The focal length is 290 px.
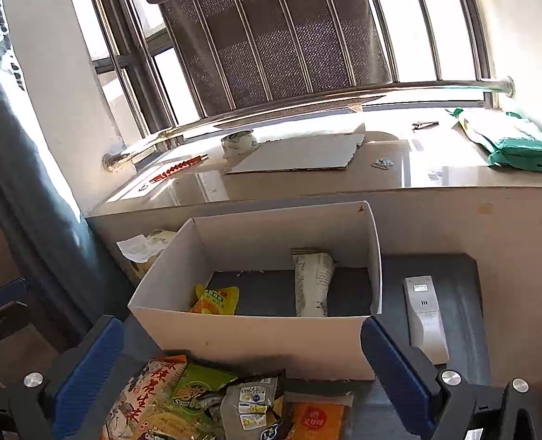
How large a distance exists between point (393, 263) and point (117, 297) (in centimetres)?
69.7

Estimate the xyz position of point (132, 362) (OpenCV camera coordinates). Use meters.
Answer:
(-0.209, 0.218, 0.364)

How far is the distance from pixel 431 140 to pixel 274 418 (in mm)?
576

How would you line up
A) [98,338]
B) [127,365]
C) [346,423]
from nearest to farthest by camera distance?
[98,338] < [346,423] < [127,365]

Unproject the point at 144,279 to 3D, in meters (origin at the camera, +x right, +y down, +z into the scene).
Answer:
(-0.163, 0.077, 0.342)

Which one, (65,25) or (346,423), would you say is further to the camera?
(65,25)

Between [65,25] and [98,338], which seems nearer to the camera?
[98,338]

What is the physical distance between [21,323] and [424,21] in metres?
0.935

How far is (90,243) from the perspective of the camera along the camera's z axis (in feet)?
2.086

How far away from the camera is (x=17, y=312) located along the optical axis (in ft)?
0.427

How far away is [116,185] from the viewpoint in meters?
0.837

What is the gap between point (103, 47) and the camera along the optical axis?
30.35 inches

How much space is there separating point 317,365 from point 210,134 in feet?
3.202

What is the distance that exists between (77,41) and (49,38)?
0.120m

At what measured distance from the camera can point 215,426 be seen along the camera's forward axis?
22.0 centimetres

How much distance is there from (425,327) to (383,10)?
74.5 centimetres

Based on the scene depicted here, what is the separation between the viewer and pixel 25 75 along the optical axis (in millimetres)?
474

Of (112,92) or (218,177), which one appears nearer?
(218,177)

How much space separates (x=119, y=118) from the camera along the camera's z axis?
0.858 m

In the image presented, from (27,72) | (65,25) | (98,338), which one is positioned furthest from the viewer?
(65,25)

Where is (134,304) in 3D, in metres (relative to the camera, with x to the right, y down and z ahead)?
(-0.167, 0.104, 0.315)

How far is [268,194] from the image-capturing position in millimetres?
481

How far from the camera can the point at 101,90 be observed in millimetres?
766
